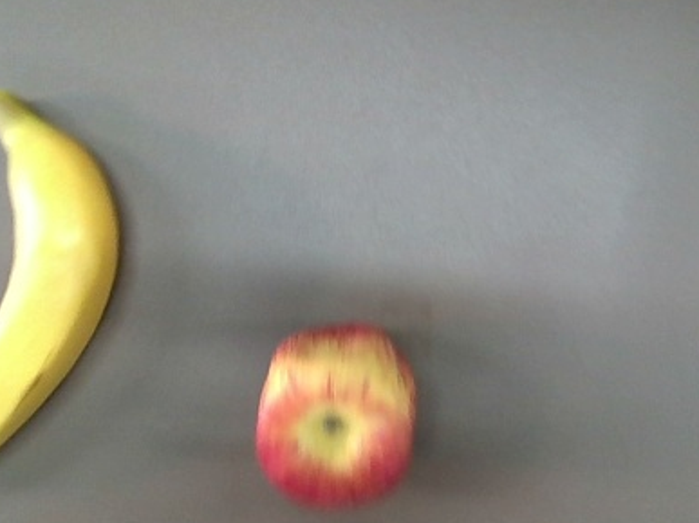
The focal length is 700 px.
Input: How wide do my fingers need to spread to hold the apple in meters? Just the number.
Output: 0.064
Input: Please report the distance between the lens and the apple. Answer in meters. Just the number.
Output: 0.287
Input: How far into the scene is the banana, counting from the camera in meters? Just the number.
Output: 0.297
